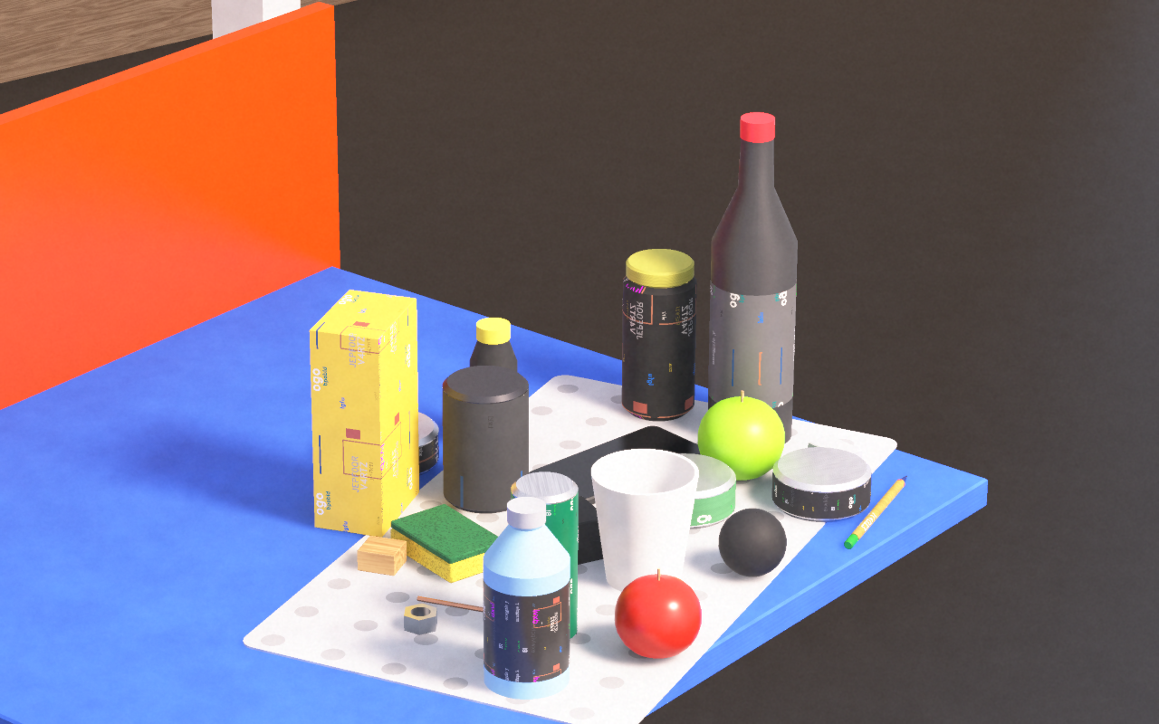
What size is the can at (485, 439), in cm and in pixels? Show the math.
Real size: about 12.7 cm
Opposite edges: (485, 366), (485, 513)
Apparent size = 513 - 366 = 147 px
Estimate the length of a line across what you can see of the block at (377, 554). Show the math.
Real size: about 4.1 cm
Opposite edges: (357, 551), (406, 559)
Apparent size = sqrt((406 - 357)^2 + (559 - 551)^2) = 50 px
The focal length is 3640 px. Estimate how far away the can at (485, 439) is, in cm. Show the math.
Depth = focal length * real size / apparent size = 3640 * 12.7 / 147 = 314.5 cm
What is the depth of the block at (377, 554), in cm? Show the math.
Depth = focal length * real size / apparent size = 3640 * 4.1 / 50 = 298.5 cm
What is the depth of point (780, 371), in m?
3.222
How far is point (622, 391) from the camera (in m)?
3.312
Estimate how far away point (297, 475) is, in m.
3.197
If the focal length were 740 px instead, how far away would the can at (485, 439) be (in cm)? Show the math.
Depth = focal length * real size / apparent size = 740 * 12.7 / 147 = 63.9 cm
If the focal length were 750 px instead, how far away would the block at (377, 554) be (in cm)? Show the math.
Depth = focal length * real size / apparent size = 750 * 4.1 / 50 = 61.5 cm
